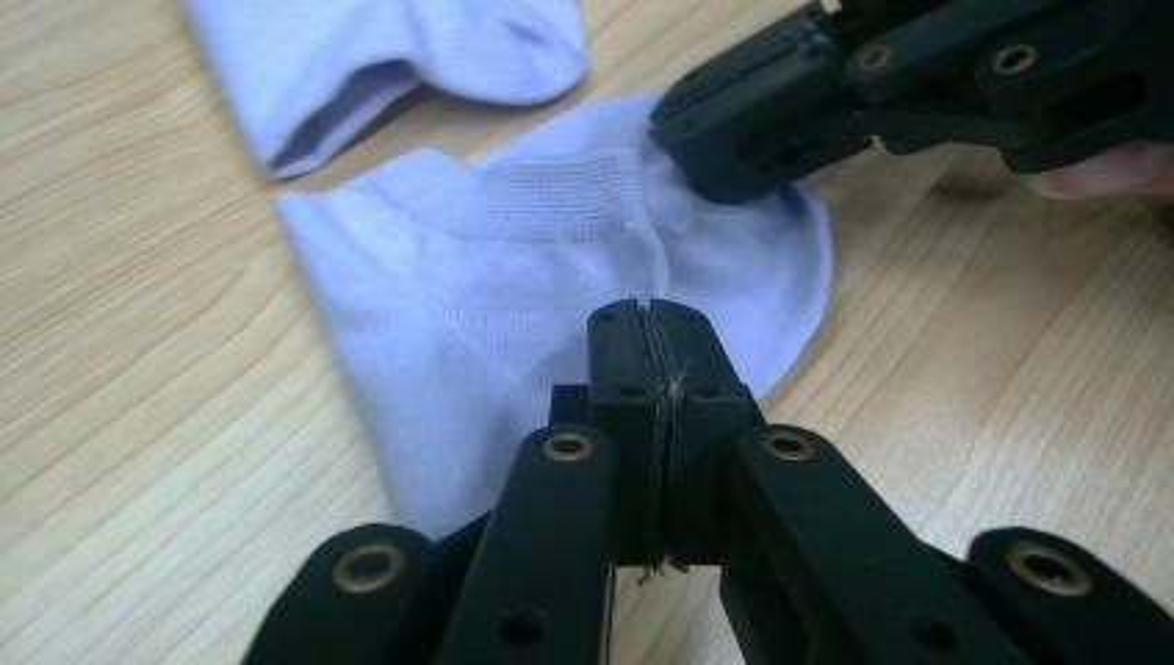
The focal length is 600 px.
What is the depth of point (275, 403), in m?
0.123
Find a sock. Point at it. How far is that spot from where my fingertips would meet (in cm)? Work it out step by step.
Where the fingertips would meet: at (638, 372), depth: about 11.4 cm
Sock: at (463, 256), depth: about 11.0 cm
Forward = object depth - fingertip depth = 11.0 - 11.4 = -0.4 cm
Right of the fingertips: about -3.2 cm
Down from the fingertips: about -2.1 cm
Straight-line distance = sqrt(forward^2 + right^2 + down^2) = sqrt((-0.4)^2 + (-3.2)^2 + (-2.1)^2) = 3.8 cm
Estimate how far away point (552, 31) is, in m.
0.159
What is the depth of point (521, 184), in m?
0.110
